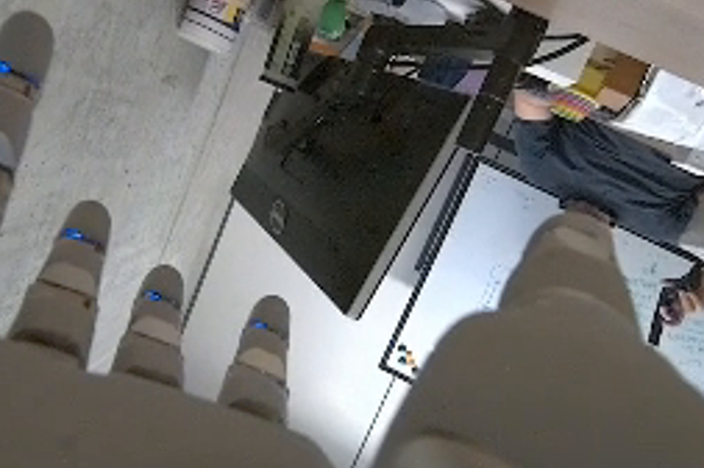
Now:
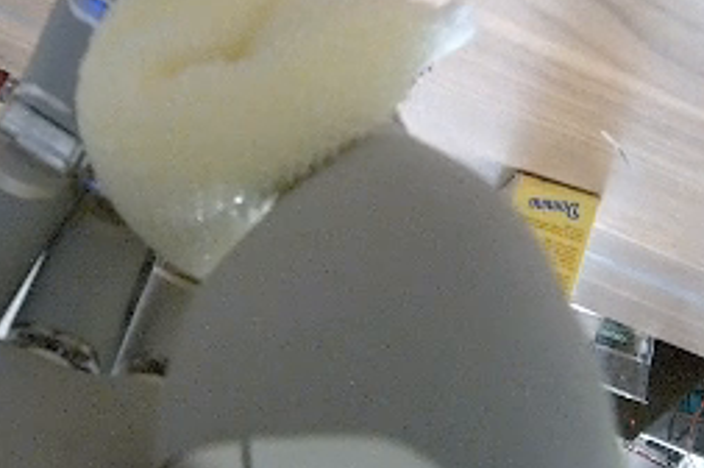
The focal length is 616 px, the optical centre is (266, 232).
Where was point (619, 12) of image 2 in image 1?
out of view
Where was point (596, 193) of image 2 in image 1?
out of view
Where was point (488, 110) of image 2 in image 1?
out of view
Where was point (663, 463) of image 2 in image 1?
out of view
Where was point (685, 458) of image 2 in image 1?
out of view
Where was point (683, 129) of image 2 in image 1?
out of view
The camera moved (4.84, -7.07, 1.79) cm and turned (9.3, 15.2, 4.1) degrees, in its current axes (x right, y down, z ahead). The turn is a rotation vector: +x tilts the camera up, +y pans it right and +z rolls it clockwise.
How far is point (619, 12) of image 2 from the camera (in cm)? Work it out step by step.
In image 1: out of view, so can't triangulate
Depth by eye ~ 18.2 cm
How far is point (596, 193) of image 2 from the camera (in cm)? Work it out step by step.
In image 1: out of view, so can't triangulate
Depth by eye ~ 33.8 cm
